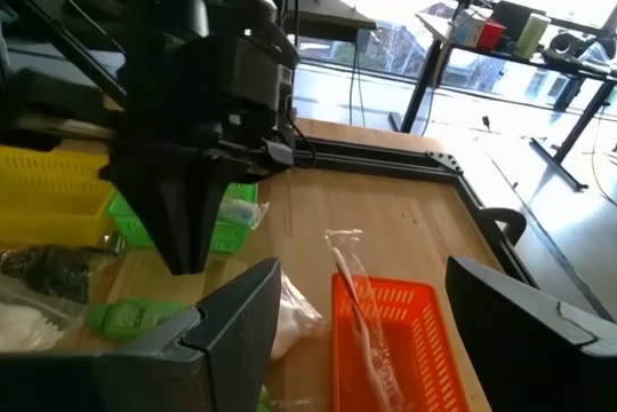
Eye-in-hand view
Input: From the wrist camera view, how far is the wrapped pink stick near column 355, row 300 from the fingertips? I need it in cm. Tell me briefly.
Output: Something like 26.6 cm.
